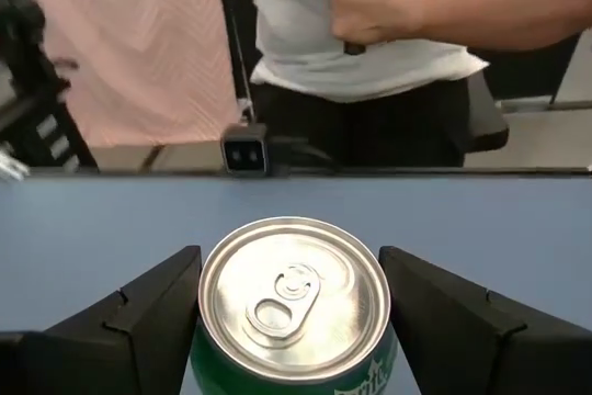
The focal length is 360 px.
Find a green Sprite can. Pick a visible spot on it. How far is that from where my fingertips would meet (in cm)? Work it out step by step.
Where the fingertips would meet: at (291, 262), depth ≈ 11.0 cm
Green Sprite can: at (295, 338), depth ≈ 8.7 cm
Forward = object depth - fingertip depth = 8.7 - 11.0 = -2.3 cm
Right of the fingertips ≈ -0.1 cm
Down from the fingertips ≈ 1.5 cm
Total distance = √(forward² + right² + down²) = √((-2.3)² + (-0.1)² + 1.5²) = 2.7 cm
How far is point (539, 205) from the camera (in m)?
0.309
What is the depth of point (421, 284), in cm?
8.2
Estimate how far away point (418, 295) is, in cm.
8.4
